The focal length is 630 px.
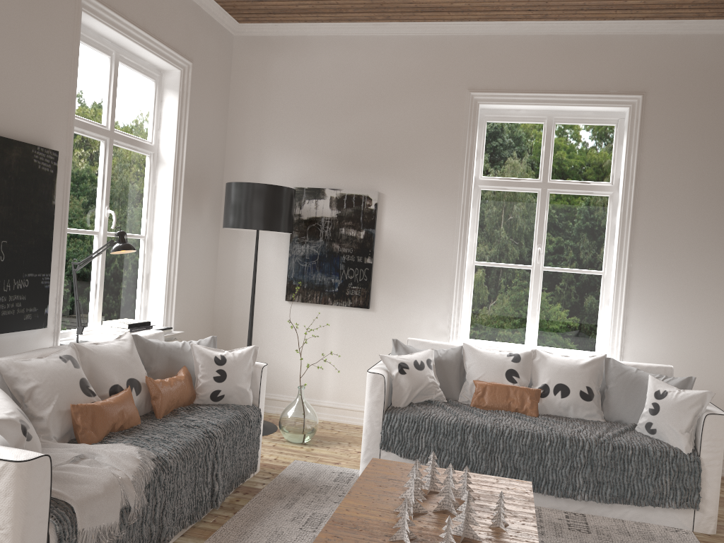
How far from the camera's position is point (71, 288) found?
3.76m

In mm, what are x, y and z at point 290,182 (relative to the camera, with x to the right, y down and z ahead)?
(-573, -709, 5008)

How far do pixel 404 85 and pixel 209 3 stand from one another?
1.55 metres

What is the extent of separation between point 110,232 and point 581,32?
140 inches

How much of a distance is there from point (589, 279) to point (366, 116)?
210 cm

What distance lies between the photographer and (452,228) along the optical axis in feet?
15.5

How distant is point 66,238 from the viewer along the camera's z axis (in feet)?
11.2

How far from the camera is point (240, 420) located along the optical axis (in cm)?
333

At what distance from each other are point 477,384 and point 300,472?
3.93 ft

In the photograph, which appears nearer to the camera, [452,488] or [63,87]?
[452,488]

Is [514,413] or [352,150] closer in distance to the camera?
[514,413]

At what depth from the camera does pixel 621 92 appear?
175 inches

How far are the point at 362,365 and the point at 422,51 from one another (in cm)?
245

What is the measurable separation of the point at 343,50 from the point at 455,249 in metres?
1.79

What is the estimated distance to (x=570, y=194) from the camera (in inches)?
186

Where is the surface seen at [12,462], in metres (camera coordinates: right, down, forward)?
(-1.02, 0.56, 1.83)

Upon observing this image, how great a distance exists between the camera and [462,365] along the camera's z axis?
13.5 feet

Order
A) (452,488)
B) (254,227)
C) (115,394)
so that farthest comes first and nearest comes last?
(254,227), (115,394), (452,488)

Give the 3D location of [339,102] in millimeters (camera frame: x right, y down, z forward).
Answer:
(-180, -1321, 4912)

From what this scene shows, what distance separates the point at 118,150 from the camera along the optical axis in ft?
13.4

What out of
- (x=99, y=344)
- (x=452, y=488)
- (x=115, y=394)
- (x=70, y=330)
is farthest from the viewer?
(x=70, y=330)

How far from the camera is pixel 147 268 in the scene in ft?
14.7
